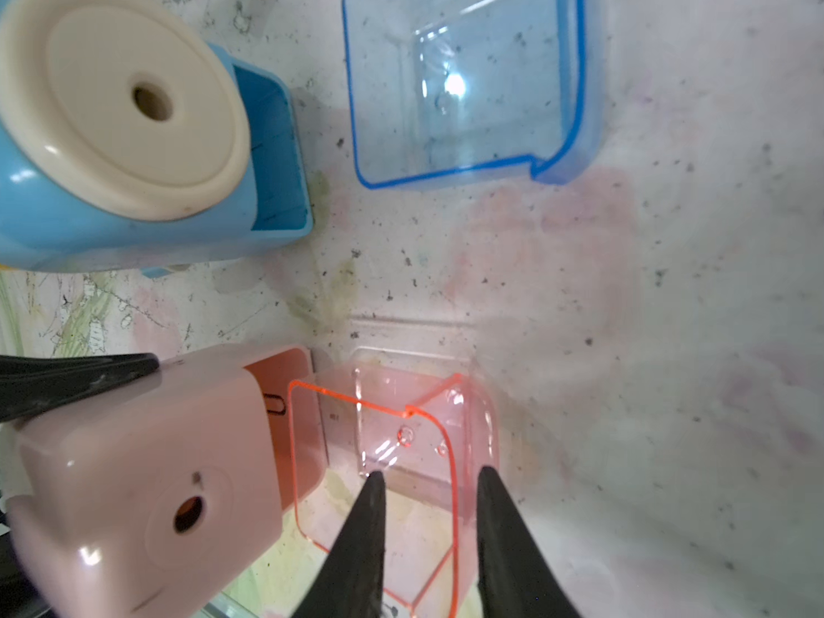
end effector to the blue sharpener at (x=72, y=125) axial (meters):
0.014
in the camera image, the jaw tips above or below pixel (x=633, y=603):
above
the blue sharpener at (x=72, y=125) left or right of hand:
left
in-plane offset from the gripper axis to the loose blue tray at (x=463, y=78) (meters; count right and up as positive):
[0.010, 0.088]
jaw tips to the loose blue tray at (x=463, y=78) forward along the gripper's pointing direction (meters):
0.060
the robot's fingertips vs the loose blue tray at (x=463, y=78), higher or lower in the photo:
lower
